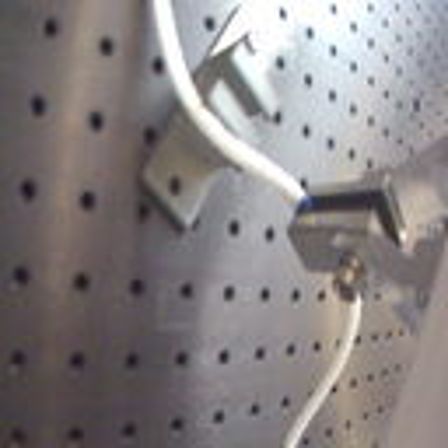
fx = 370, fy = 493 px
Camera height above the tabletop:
5.5 inches
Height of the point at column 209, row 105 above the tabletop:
1.0 inches
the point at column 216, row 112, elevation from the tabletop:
1.0 inches
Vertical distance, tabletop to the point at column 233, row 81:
0.8 inches
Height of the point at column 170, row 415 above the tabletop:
0.0 inches
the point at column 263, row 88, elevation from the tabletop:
1.1 inches
